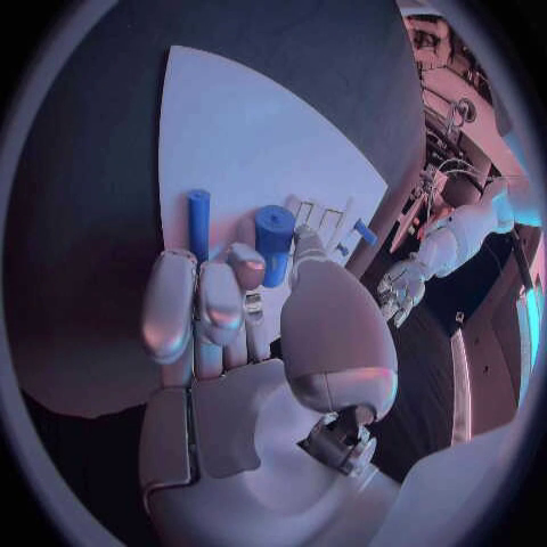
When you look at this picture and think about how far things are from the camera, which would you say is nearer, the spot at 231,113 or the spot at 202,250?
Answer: spot at 231,113
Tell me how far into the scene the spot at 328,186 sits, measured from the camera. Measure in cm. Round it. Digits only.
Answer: 16
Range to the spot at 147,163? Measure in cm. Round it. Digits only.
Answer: 6
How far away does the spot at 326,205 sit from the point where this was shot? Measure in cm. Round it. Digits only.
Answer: 18
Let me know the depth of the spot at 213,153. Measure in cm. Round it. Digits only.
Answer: 8
